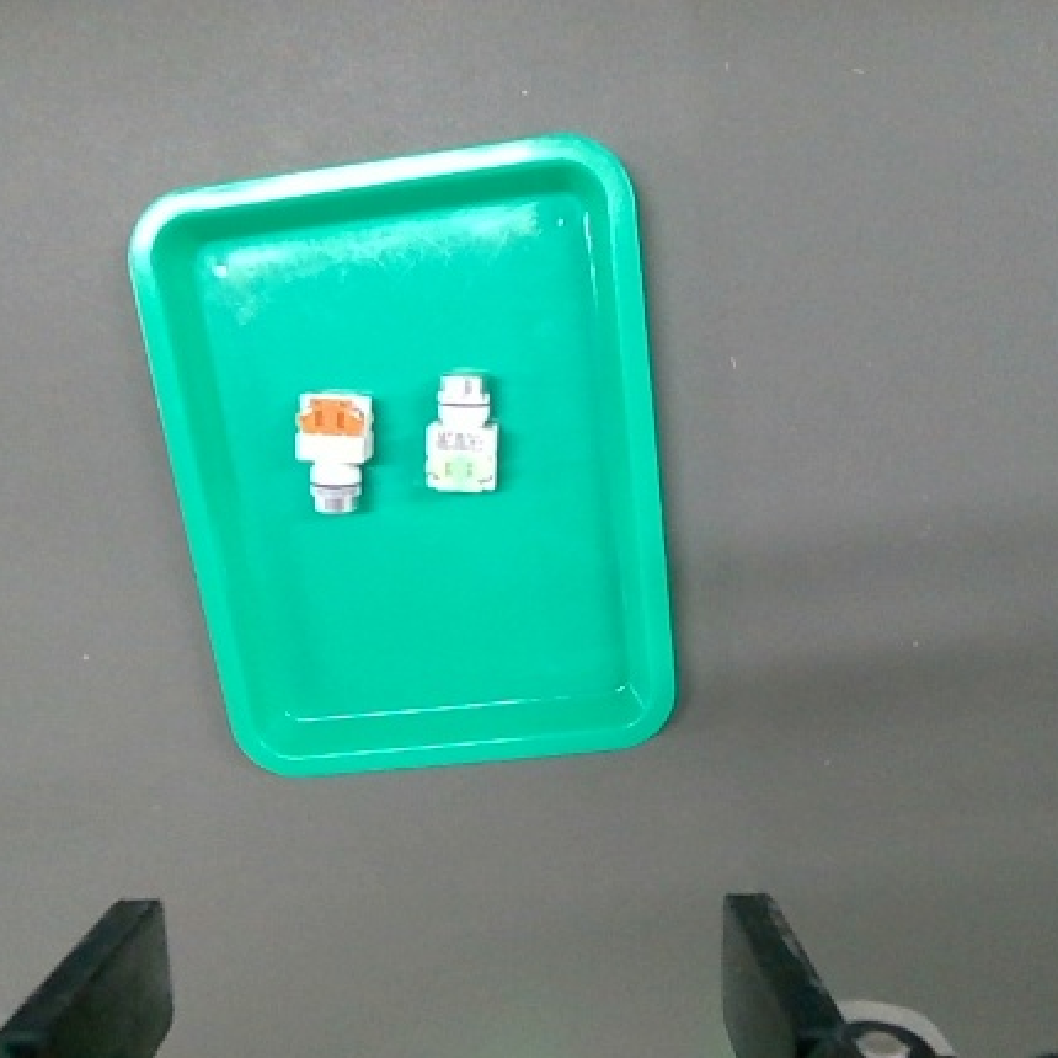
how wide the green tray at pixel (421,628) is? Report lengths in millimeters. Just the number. 265
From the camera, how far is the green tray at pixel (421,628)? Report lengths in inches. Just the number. 22.5
